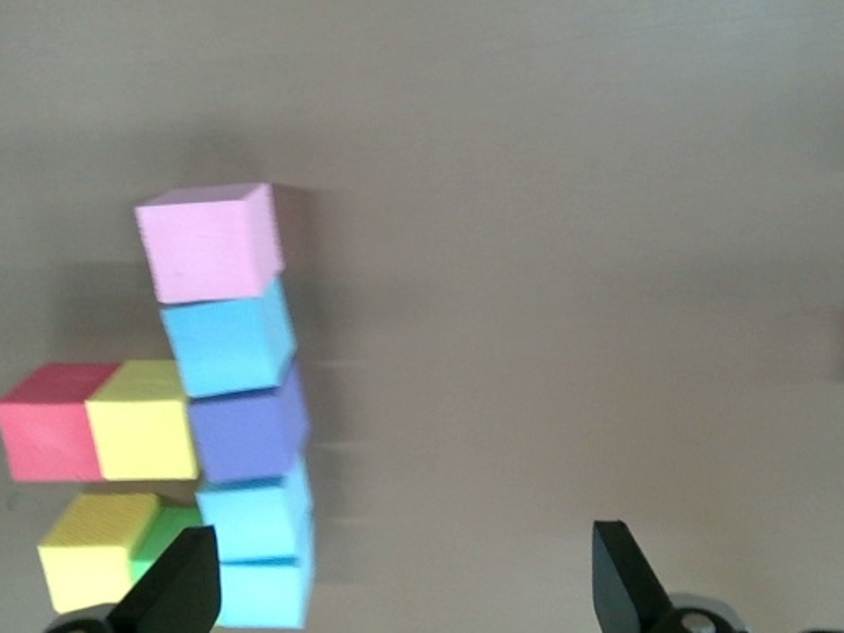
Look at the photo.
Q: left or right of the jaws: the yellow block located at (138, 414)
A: left
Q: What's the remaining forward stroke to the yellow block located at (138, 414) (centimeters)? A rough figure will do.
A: 24
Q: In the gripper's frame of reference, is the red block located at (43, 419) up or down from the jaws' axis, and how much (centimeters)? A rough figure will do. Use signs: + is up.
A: -5
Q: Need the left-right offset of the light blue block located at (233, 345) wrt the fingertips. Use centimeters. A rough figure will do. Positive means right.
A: -12
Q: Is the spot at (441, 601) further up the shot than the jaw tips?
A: no
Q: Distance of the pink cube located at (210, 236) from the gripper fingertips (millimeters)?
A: 263
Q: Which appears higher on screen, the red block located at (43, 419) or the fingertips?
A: the red block located at (43, 419)
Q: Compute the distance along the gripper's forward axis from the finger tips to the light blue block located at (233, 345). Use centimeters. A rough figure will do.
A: 24
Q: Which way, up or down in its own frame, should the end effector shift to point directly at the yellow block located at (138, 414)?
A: down
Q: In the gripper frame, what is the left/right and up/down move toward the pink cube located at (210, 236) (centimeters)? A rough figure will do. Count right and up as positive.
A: (-13, 7)
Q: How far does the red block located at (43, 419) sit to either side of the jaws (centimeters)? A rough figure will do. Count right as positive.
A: -25
